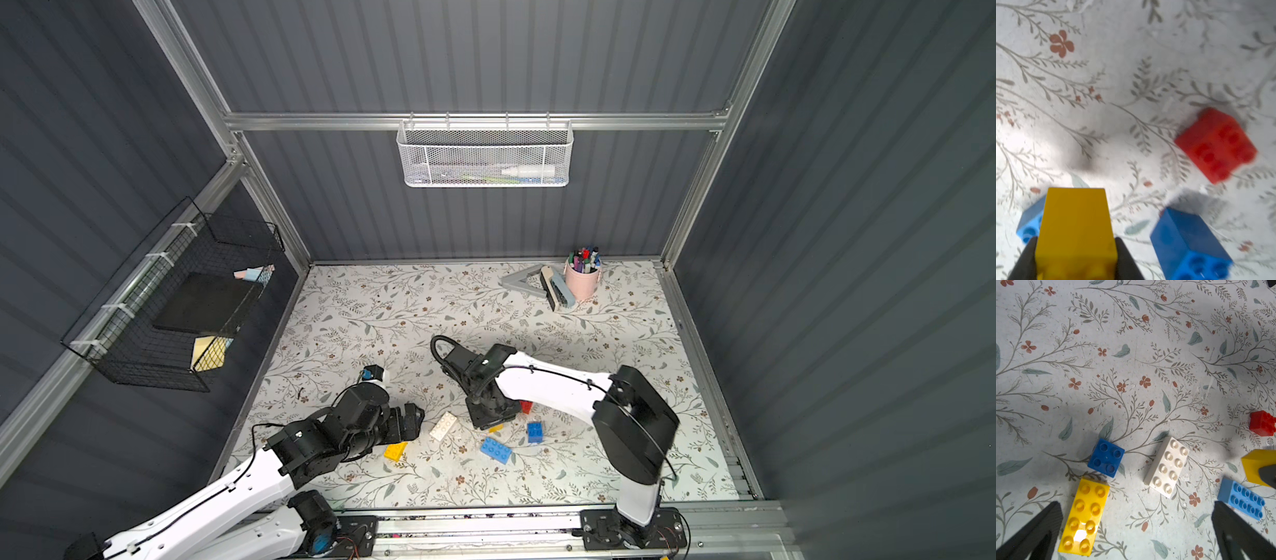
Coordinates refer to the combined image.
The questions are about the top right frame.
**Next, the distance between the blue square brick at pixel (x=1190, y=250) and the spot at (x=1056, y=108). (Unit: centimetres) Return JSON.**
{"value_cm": 12.3}

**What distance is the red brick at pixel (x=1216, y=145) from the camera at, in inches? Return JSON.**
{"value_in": 5.4}

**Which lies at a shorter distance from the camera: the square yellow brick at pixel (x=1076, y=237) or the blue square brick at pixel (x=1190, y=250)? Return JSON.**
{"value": "square yellow brick"}

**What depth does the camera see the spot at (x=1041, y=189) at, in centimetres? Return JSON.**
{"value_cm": 13.8}

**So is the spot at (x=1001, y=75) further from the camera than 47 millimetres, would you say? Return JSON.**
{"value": true}

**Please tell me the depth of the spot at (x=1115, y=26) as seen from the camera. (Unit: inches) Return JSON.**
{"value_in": 4.5}

